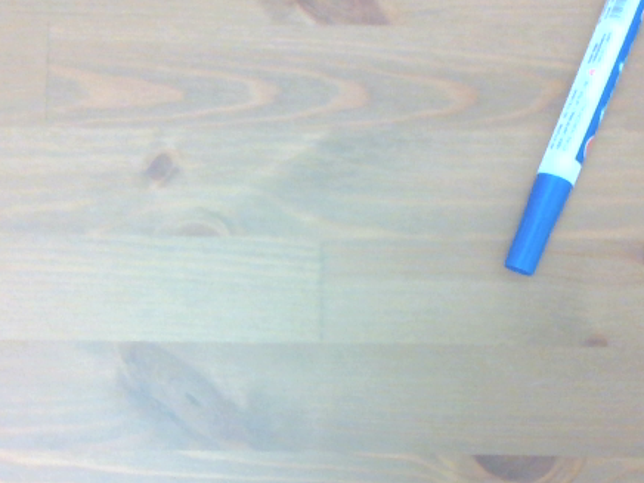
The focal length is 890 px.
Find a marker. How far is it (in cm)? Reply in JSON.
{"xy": [579, 126], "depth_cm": 36.4}
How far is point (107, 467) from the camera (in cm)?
37.5
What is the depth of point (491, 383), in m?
0.373
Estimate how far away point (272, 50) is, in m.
0.384
